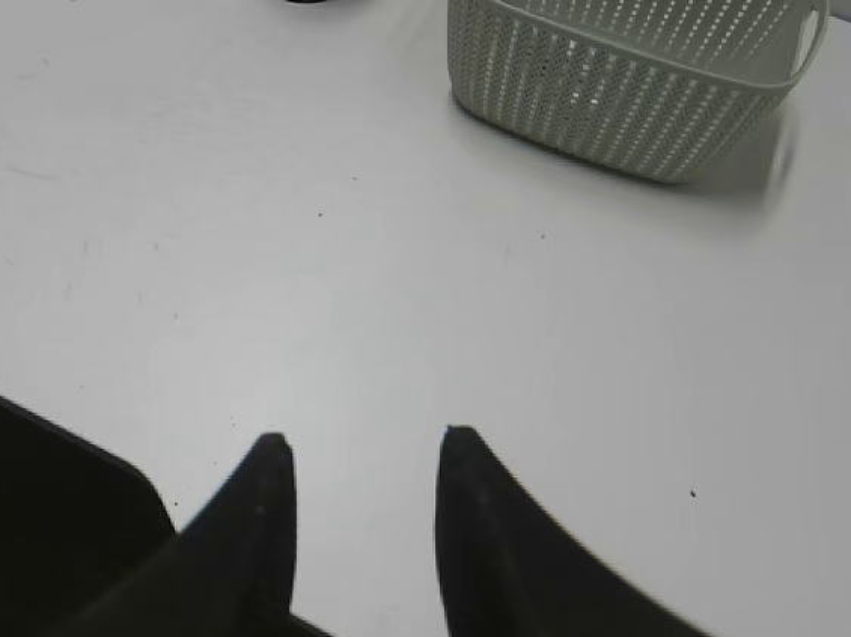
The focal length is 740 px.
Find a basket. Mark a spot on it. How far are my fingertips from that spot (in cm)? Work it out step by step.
Where the fingertips would meet: at (371, 489), depth ≈ 12.1 cm
Basket: at (648, 89), depth ≈ 39.7 cm
Ahead = object depth − fingertip depth = 39.7 − 12.1 = 27.6 cm
Right of the fingertips ≈ 14.5 cm
Down from the fingertips ≈ -15.6 cm
Straight-line distance = √(ahead² + right² + down²) = √(27.6² + 14.5² + (-15.6)²) = 34.9 cm
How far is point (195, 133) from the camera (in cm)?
44.8
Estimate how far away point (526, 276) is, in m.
0.410
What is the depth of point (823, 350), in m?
0.398
